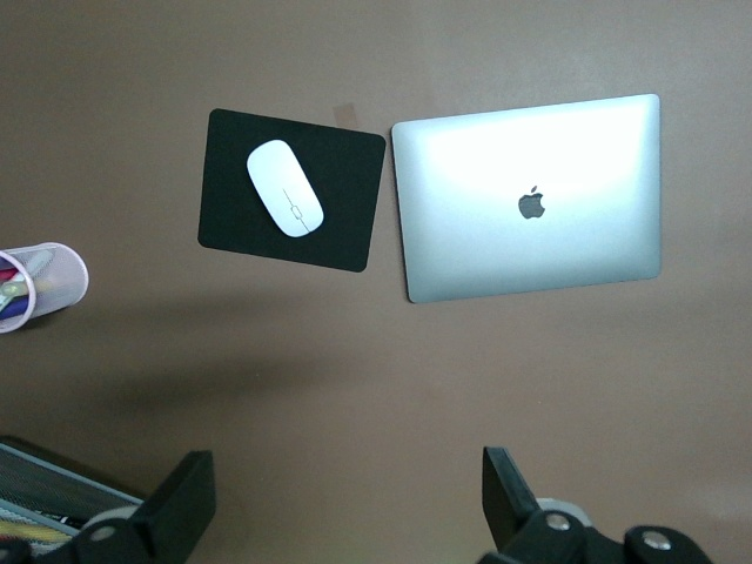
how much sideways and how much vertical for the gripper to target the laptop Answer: 18.7cm to the right, 13.2cm up
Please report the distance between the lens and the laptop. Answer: 53.0cm
